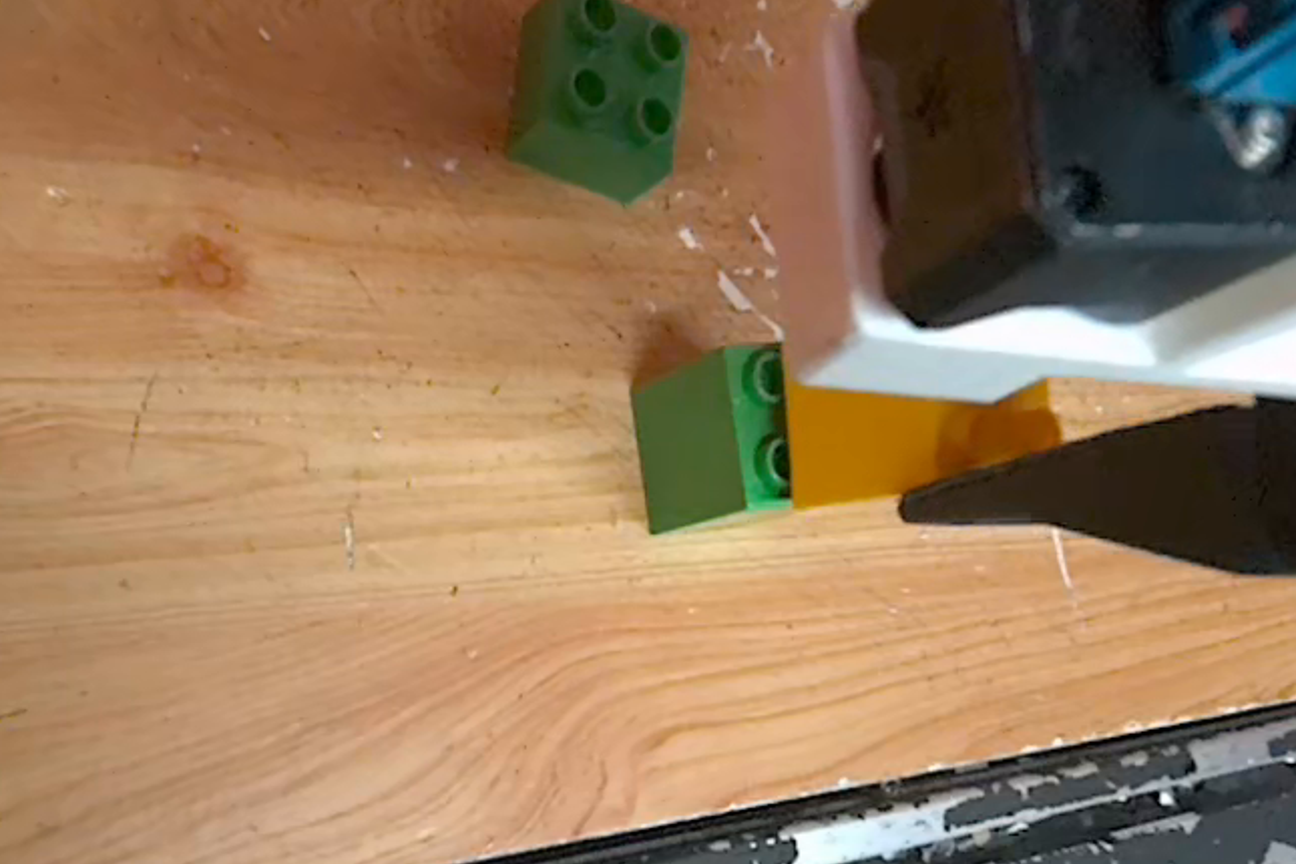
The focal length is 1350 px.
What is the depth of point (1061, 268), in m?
0.113
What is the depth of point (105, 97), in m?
0.253
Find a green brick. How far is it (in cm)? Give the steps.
Position in the image: (716, 412)
Opposite edges: (703, 359), (726, 518)
Apparent size = √((726 - 703)² + (518 - 359)²) = 161 px
Physical size ≈ 3.1 cm
Distance = focal length × physical size / apparent size = 1350 × 3.1 / 161 = 26.0 cm
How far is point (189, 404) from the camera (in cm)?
25.5
